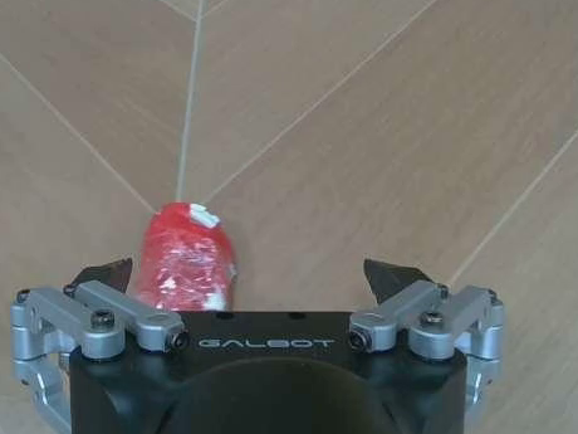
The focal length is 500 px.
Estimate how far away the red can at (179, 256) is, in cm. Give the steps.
Physical size ≈ 5.2 cm
Opposite edges: (141, 252), (235, 263)
Apparent size = √((235 − 141)² + (263 − 252)²) = 95 px
Depth = focal length × physical size ÷ apparent size = 500 × 5.2 ÷ 95 = 27.4 cm
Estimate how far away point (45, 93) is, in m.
0.405
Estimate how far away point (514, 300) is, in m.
0.261
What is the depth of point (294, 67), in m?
0.380
